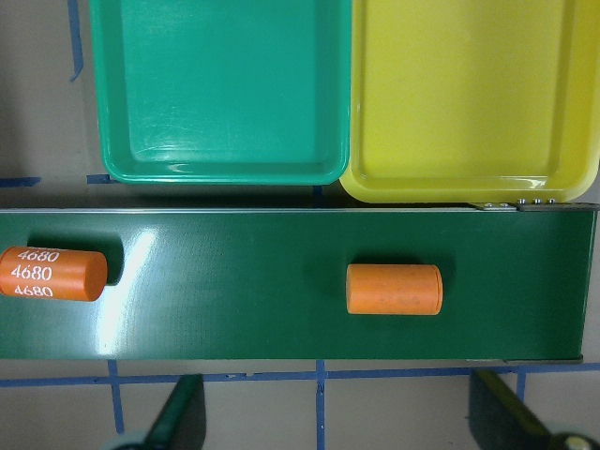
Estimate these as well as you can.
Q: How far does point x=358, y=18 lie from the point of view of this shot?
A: Around 17.0 inches.
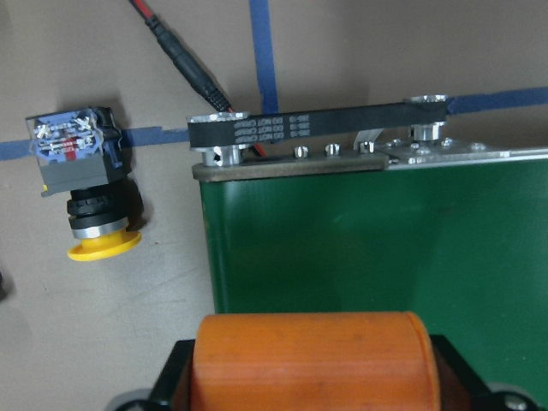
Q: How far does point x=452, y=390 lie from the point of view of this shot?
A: Around 4.8 inches.
